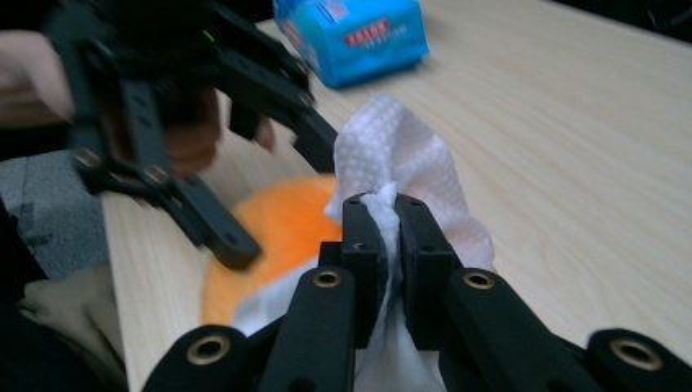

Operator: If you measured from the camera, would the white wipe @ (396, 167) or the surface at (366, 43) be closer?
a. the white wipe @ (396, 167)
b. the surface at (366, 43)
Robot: a. the white wipe @ (396, 167)
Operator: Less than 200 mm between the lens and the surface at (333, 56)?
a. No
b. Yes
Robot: a. No
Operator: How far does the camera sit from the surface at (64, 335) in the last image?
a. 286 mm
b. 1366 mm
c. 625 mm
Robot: a. 286 mm
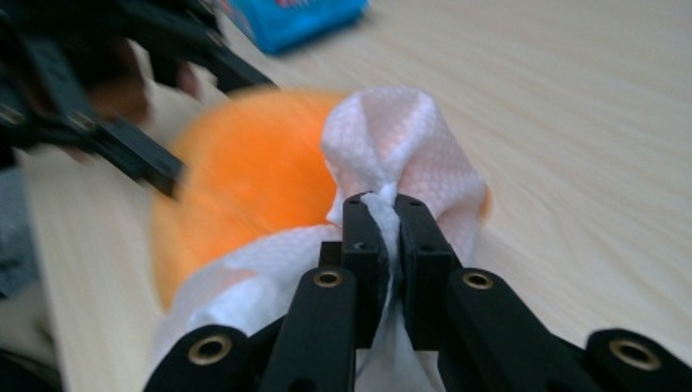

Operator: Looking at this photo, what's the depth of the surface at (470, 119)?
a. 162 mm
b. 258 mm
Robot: b. 258 mm
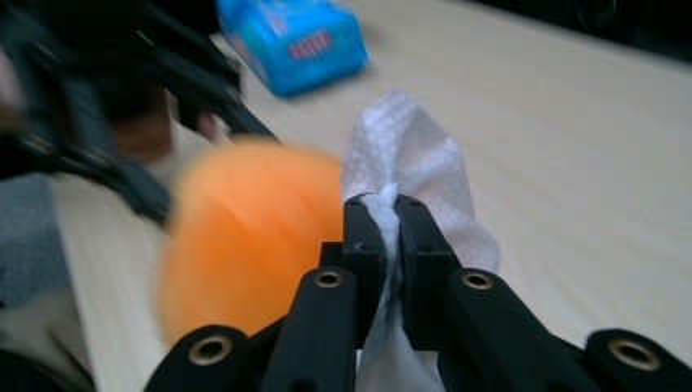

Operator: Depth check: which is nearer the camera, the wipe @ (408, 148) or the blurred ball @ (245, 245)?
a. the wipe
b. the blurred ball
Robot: b. the blurred ball
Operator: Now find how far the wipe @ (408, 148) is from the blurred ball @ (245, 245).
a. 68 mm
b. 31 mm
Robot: a. 68 mm
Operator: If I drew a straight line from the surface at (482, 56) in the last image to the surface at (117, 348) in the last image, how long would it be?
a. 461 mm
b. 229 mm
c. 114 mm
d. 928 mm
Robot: a. 461 mm
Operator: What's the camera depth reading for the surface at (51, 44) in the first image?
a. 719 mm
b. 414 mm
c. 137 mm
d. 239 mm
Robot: c. 137 mm
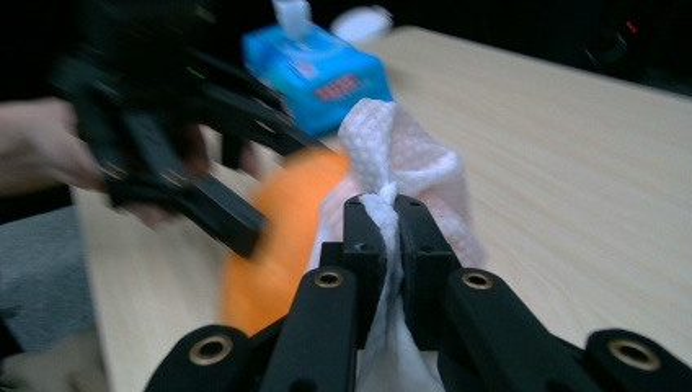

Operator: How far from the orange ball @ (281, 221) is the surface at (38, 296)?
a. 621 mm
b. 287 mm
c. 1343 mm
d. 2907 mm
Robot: c. 1343 mm
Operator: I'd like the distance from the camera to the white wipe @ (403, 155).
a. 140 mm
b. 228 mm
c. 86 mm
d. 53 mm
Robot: a. 140 mm
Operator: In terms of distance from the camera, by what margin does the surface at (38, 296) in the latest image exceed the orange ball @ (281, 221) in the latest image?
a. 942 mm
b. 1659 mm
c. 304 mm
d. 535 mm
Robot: a. 942 mm
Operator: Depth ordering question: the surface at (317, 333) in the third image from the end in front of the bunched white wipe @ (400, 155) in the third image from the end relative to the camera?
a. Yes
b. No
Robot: a. Yes
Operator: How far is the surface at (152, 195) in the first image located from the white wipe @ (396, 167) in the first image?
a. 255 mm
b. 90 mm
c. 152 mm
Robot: b. 90 mm
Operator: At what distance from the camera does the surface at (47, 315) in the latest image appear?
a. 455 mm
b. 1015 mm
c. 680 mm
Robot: b. 1015 mm
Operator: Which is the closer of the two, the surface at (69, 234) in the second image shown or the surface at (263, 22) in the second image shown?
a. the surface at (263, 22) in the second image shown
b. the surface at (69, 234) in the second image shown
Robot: b. the surface at (69, 234) in the second image shown
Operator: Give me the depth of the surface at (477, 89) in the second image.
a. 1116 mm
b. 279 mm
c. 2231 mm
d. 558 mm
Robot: b. 279 mm
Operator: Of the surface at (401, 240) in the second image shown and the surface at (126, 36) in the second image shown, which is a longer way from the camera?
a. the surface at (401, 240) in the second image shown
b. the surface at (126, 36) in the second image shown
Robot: b. the surface at (126, 36) in the second image shown
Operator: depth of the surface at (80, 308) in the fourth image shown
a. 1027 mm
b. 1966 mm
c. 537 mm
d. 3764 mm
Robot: a. 1027 mm
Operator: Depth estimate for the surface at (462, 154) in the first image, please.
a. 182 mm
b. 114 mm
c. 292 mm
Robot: c. 292 mm
